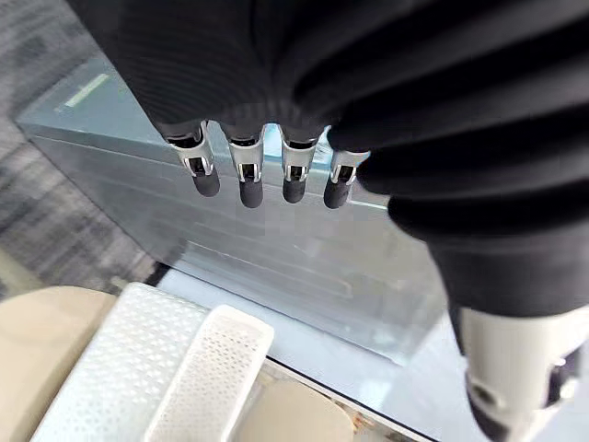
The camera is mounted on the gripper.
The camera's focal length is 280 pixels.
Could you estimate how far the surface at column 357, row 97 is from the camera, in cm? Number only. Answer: 6.5
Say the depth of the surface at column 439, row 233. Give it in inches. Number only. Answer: 2.8
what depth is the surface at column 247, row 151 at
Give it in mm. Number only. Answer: 140
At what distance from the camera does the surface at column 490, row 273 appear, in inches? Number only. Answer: 2.9
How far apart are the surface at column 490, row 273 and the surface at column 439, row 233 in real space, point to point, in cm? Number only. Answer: 1.9
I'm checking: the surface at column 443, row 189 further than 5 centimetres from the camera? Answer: Yes.
